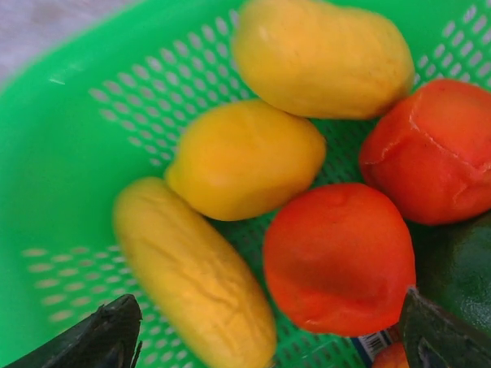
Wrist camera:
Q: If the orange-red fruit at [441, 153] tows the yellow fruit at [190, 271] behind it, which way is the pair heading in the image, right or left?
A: Right
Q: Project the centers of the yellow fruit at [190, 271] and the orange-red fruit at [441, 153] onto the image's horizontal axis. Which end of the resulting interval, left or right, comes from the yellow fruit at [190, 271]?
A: Left
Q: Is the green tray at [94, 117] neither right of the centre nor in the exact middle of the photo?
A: Yes
